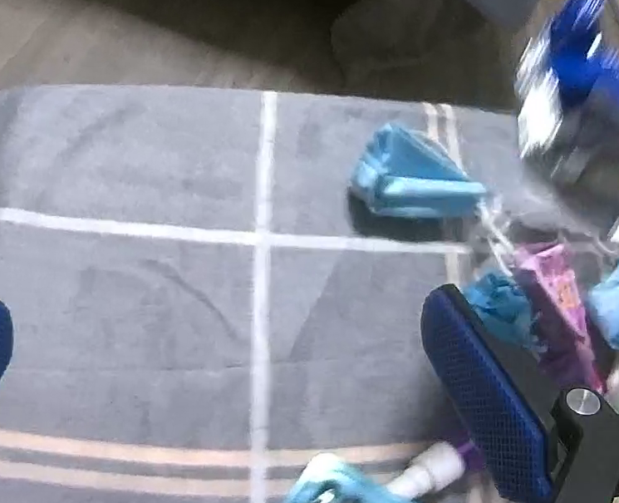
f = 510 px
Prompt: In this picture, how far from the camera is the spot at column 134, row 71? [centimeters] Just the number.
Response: 58.2

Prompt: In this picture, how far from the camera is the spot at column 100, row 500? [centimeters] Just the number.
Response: 20.1

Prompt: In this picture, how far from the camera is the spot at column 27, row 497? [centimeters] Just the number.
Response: 19.0

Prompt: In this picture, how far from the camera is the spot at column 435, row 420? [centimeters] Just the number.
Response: 26.1

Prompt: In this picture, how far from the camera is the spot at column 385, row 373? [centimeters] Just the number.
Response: 26.5

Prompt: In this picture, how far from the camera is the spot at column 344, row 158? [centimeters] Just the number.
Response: 31.3

